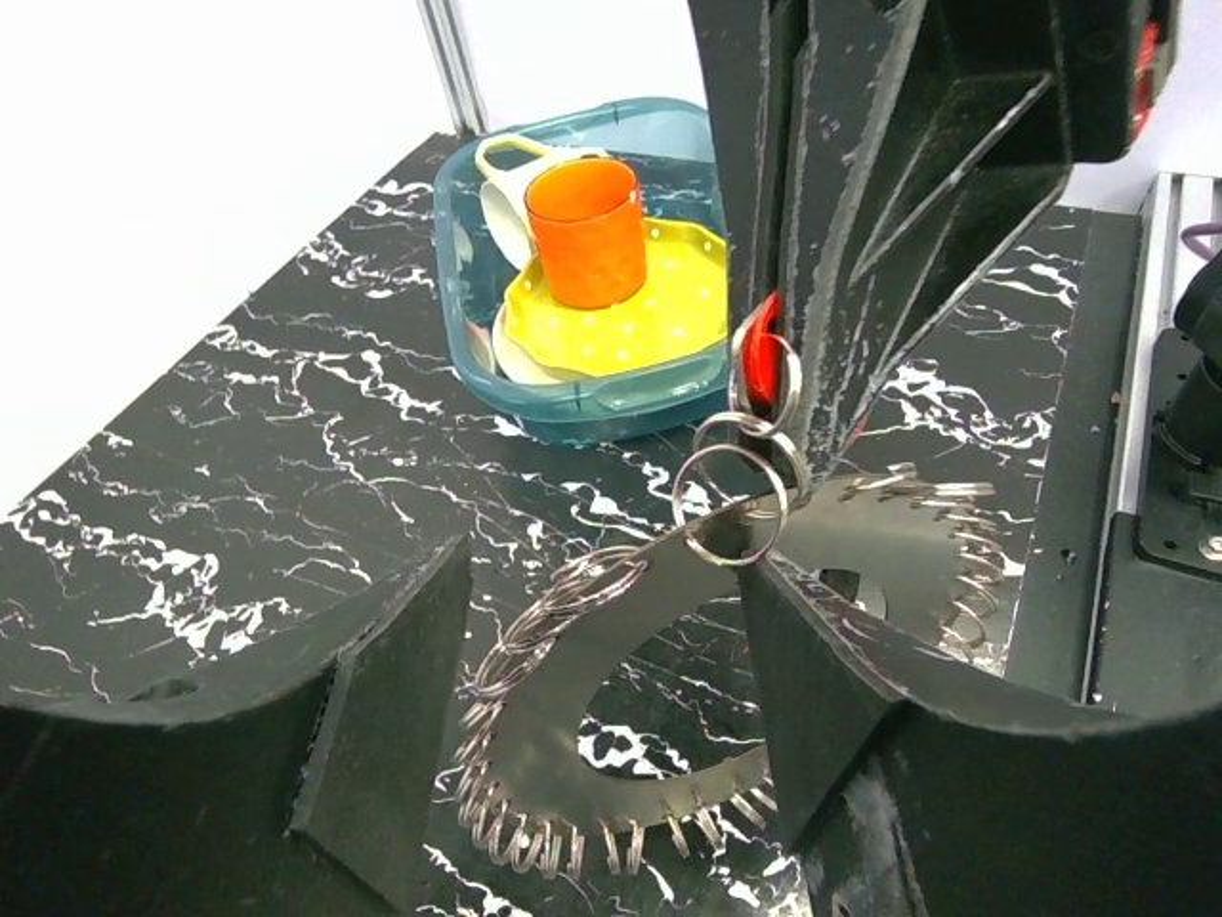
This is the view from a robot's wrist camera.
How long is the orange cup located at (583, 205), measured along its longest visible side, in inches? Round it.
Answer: The longest visible dimension of the orange cup located at (583, 205) is 4 inches.
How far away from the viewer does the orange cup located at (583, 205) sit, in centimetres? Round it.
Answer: The orange cup located at (583, 205) appears at a camera distance of 59 centimetres.
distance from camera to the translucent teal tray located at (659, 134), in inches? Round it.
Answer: The distance between the lens and the translucent teal tray located at (659, 134) is 27 inches.
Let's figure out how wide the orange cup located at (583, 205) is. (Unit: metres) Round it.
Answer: Measured across, the orange cup located at (583, 205) comes to 0.08 metres.
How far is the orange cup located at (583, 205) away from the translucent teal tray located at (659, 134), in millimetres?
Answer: Measured point to point, the orange cup located at (583, 205) and the translucent teal tray located at (659, 134) are 167 millimetres apart.
